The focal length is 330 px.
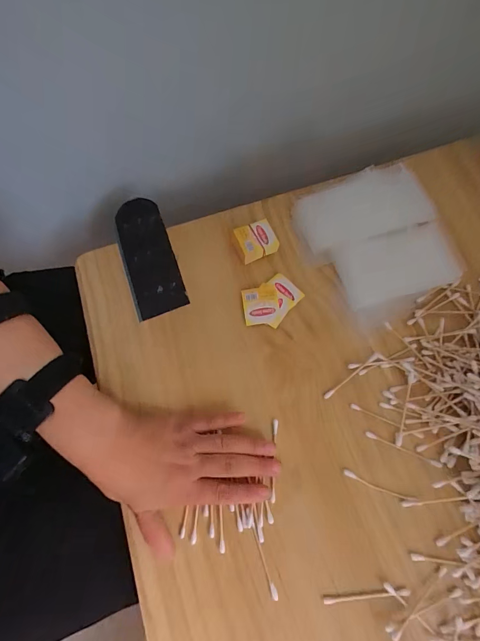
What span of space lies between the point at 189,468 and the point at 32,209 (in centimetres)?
47.5

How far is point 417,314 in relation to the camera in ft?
1.175

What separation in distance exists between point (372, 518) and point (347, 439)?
6.8cm

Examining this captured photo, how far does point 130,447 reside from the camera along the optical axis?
0.886ft

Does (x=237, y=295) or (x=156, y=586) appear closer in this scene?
(x=156, y=586)

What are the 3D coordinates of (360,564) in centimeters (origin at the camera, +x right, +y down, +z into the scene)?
(10.3, 21.0, 28.0)

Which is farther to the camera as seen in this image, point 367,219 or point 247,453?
point 367,219

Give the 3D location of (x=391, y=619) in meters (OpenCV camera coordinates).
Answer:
(0.121, 0.239, 0.261)

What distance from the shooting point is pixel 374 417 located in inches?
12.75

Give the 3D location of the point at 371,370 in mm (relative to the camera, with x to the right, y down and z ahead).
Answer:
(136, 52, 338)

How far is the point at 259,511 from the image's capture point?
0.958 ft

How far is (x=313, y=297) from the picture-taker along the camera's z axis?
0.376 metres

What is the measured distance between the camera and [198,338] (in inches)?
14.26

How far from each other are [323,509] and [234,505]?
3.19 inches

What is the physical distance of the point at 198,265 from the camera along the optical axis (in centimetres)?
39.2

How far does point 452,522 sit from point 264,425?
0.182m

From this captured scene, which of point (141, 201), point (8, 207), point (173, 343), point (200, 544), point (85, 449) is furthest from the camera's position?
point (8, 207)

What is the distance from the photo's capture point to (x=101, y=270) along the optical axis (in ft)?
1.251

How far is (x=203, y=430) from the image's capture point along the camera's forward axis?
0.994ft

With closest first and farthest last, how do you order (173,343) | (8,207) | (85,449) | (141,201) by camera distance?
(85,449), (173,343), (141,201), (8,207)

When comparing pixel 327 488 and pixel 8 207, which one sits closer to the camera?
pixel 327 488

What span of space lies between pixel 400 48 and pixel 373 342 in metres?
0.266

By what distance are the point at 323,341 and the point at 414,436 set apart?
0.411 feet
